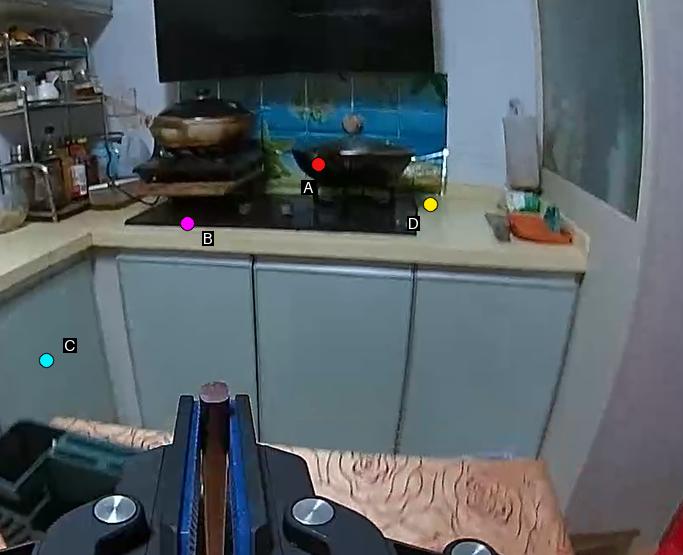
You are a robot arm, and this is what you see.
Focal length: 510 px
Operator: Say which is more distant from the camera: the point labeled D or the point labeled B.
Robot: point labeled D
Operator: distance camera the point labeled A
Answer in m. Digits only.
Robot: 1.21
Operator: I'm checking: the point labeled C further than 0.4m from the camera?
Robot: Yes.
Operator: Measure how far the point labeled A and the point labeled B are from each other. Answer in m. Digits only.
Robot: 0.36
